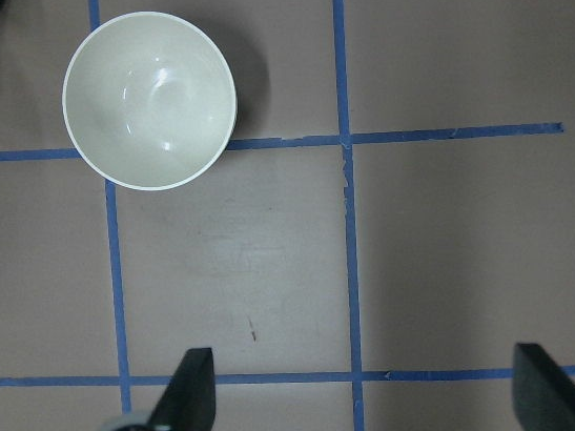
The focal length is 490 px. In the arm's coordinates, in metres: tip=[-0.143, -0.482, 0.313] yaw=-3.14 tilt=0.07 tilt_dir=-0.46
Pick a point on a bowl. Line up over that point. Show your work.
Bowl: at (149, 89)
Where the gripper would land: (355, 214)
Gap right in the image ≈ -0.201 m
Gap up in the image ≈ 0.123 m
Image right, in the arm's axes = (cos(yaw), sin(yaw)) = (cos(-3.14), sin(-3.14)) = (-1.000, -0.002)
Image up, in the arm's axes = (-sin(yaw), cos(yaw)) = (0.002, -1.000)
Move = gap right × image right + gap up × image up = -0.201 × (-1.000, -0.002) + 0.123 × (0.002, -1.000) = (0.201, -0.123) m
Goal = tip + move = (-0.143, -0.482) + (0.201, -0.123) = (0.058, -0.605) m
Distance to move = √(0.201² + (-0.123)²) = 0.236 m
Already lined up (within 0.02 m)? 0.236 ≥ 0.02, so no
